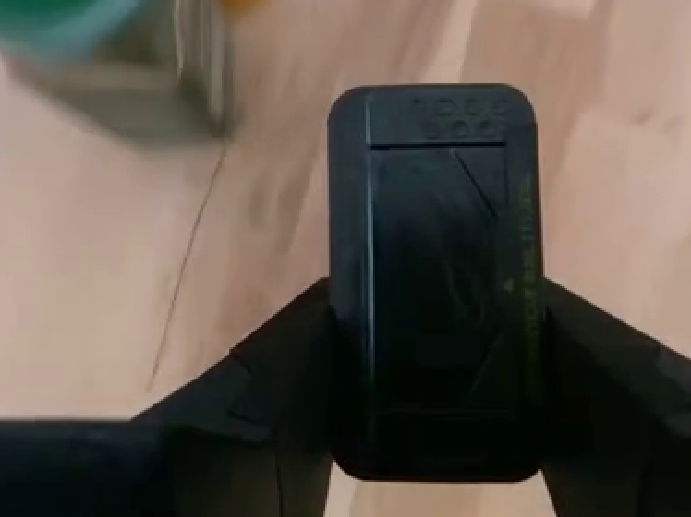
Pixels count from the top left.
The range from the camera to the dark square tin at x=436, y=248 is 8.5 cm.
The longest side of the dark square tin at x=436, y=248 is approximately 5.6 cm.
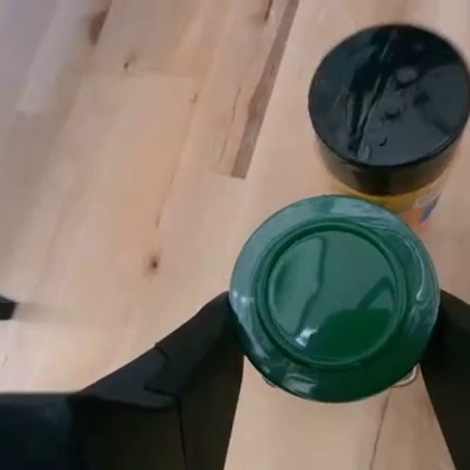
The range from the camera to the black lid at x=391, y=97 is 11.3 cm.
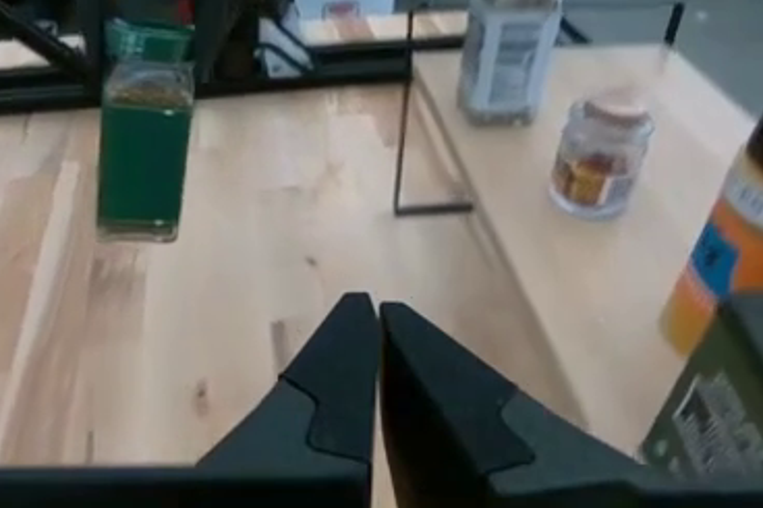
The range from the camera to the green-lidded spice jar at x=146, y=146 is 32.4 cm.
